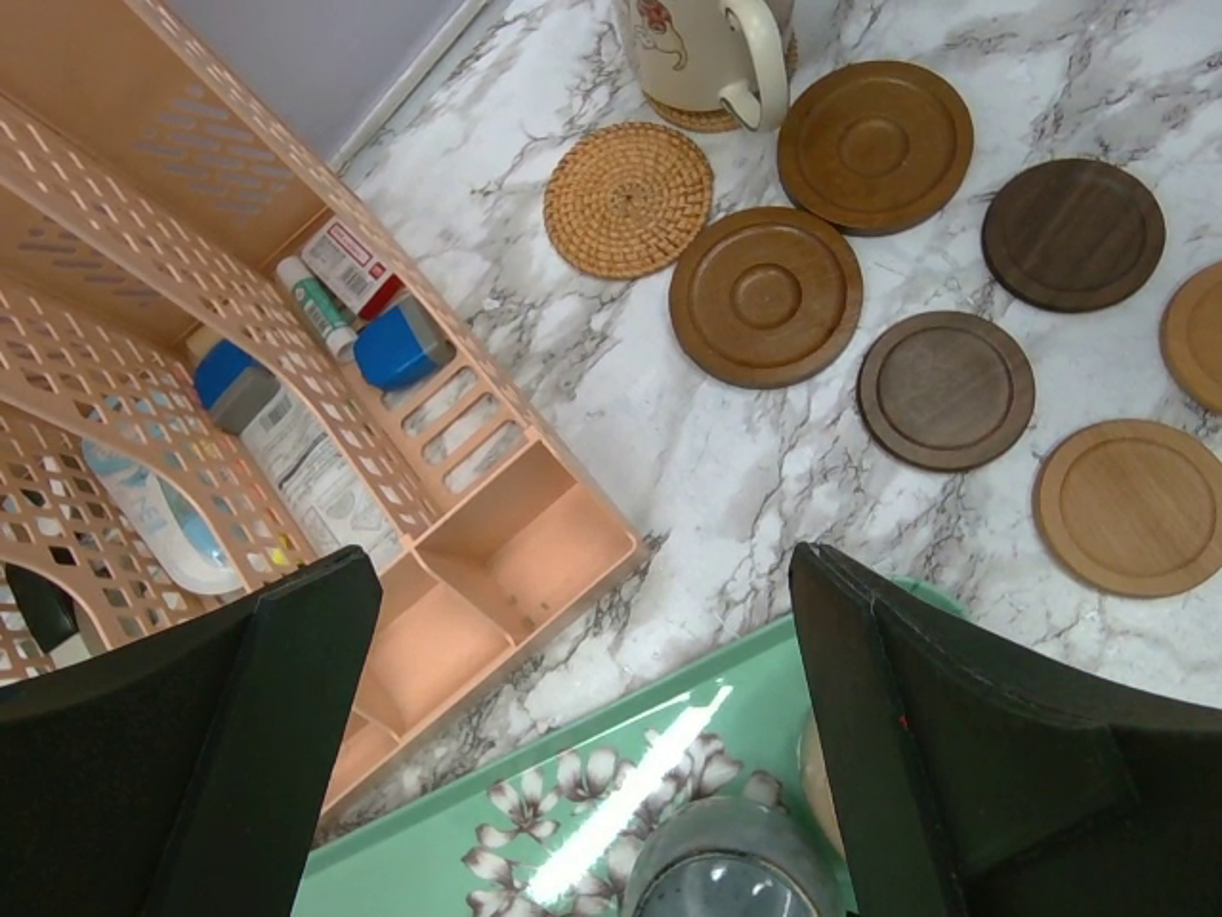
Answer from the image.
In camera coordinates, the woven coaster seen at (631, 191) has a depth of eighteen inches.
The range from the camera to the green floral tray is sixteen inches.
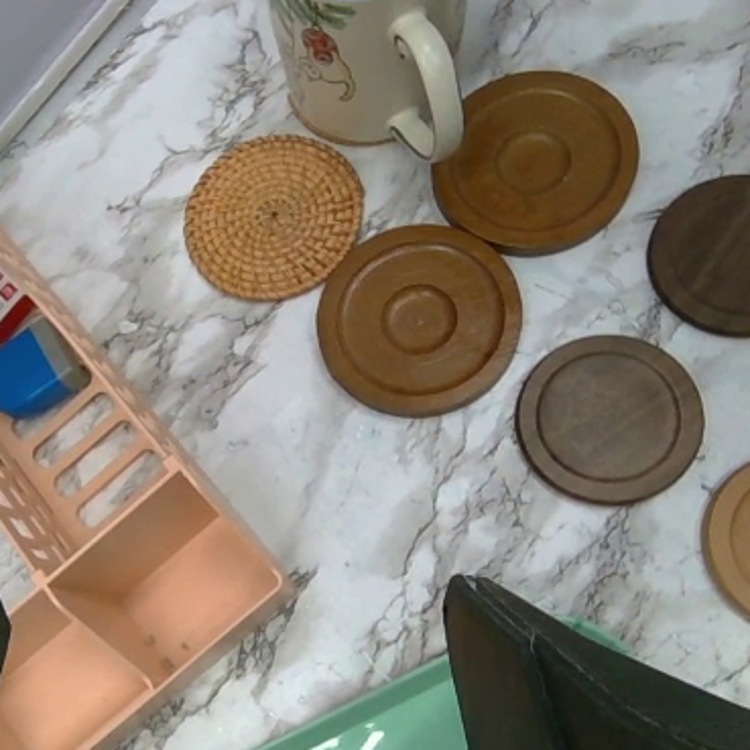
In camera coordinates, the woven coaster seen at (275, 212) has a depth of eighteen inches.
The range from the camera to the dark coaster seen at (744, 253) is sixteen inches.
